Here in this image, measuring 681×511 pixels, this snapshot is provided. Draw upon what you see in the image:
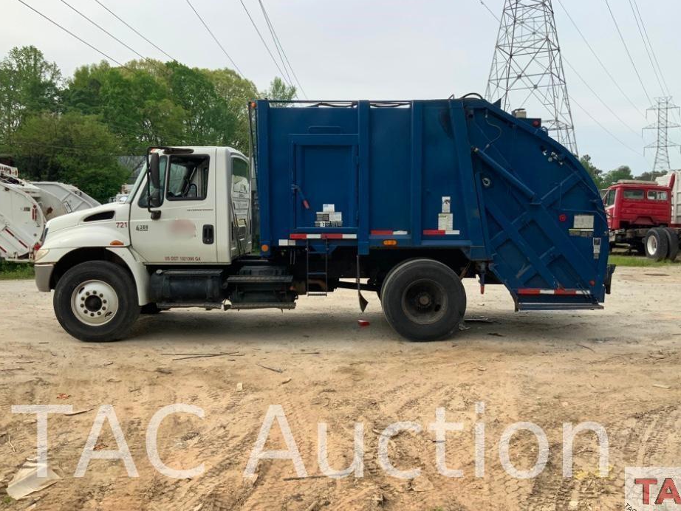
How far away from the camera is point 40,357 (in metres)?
6.40

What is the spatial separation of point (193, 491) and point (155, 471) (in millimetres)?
415

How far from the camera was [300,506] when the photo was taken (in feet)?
10.3

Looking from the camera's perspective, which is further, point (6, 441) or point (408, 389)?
point (408, 389)

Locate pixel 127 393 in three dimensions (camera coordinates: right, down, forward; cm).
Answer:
(-201, 130, 513)

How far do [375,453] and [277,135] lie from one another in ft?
14.9

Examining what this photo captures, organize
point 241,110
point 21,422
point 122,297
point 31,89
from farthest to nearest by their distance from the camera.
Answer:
point 241,110, point 31,89, point 122,297, point 21,422

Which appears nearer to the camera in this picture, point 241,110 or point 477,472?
point 477,472

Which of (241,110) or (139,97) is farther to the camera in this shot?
(241,110)

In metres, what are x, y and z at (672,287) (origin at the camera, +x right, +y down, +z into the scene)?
(7.63, 0.74, 12.18)

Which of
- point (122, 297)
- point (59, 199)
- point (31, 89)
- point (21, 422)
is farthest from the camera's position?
point (31, 89)

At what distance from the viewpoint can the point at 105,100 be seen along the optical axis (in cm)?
4458

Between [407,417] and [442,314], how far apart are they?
2.79 m

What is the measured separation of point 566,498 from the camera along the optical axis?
320 centimetres

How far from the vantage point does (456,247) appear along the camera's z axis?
716 cm

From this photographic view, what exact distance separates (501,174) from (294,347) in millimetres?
3532

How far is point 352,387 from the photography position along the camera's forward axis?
5247 millimetres

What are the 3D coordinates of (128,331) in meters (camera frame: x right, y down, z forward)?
(-2.88, 1.03, 7.36)

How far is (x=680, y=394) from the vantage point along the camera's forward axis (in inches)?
194

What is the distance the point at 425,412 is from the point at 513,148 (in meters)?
4.09

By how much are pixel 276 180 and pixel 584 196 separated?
13.5ft

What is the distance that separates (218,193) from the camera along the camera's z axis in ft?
23.2

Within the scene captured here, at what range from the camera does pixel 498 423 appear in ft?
14.0
